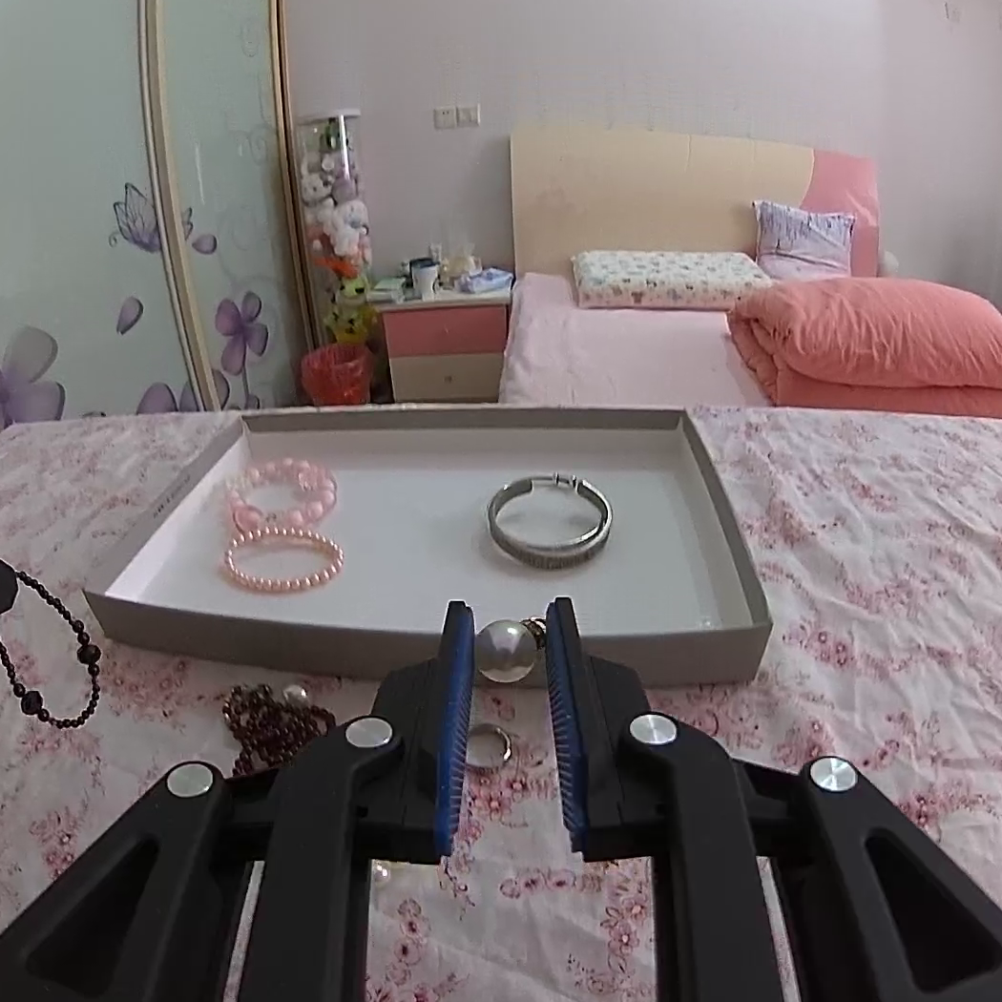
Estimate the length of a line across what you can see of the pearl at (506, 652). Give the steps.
True size ≈ 1.4 cm
Edges: (506, 620), (506, 682)
Apparent size = 682 - 620 = 62 px
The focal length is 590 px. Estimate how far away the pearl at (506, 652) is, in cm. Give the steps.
Distance from the camera = focal length * true size / apparent size = 590 * 1.4 / 62 = 13.3 cm
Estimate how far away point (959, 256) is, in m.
2.008
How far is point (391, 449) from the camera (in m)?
0.410
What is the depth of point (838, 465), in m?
0.379
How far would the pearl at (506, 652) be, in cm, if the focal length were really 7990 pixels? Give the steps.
Distance from the camera = focal length * true size / apparent size = 7990 * 1.4 / 62 = 180.4 cm
